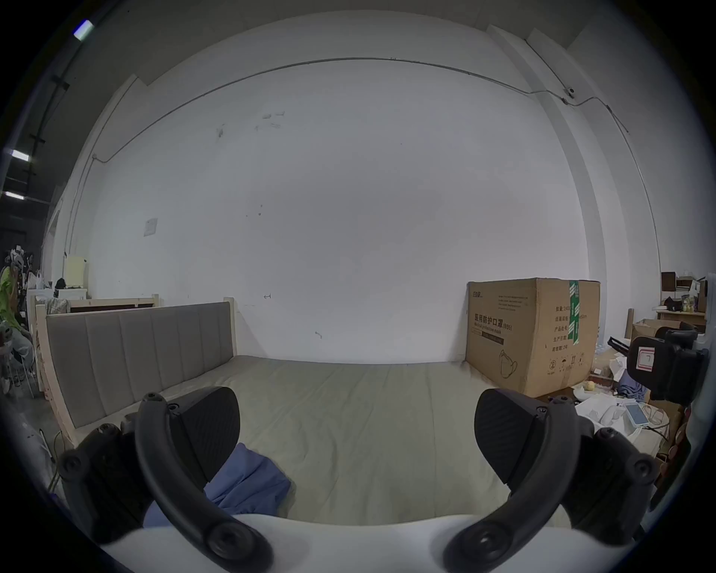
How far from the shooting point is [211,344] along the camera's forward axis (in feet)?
3.176

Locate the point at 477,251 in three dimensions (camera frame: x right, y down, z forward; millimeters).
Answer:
(764, -228, 1215)

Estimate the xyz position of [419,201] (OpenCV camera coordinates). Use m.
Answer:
(0.383, -0.544, 1.232)

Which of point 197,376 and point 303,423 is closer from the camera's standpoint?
point 303,423

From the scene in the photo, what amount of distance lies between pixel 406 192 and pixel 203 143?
184.9 centimetres

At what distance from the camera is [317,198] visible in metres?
1.254

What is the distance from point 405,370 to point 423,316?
34.0 cm

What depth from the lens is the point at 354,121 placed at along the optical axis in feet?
4.125

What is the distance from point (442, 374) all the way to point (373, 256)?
2.525 feet

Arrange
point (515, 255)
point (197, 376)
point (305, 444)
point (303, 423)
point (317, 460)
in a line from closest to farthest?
point (317, 460), point (305, 444), point (303, 423), point (197, 376), point (515, 255)

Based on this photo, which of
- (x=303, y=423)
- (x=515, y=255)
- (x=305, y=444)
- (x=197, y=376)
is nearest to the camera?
(x=305, y=444)

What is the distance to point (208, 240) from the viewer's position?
1267 mm

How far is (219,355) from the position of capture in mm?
1027

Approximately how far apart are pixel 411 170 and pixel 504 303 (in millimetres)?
993

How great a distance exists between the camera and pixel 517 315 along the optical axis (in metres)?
0.717

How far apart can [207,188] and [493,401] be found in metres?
1.919

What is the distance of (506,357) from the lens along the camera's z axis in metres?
0.766

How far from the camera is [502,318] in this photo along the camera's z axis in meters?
0.832

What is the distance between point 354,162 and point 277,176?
534 mm

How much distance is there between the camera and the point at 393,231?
48.65 inches

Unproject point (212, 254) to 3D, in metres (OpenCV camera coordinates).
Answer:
(-1.033, -0.231, 1.264)

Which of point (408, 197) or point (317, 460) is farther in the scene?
point (408, 197)

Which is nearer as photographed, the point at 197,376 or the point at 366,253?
the point at 197,376
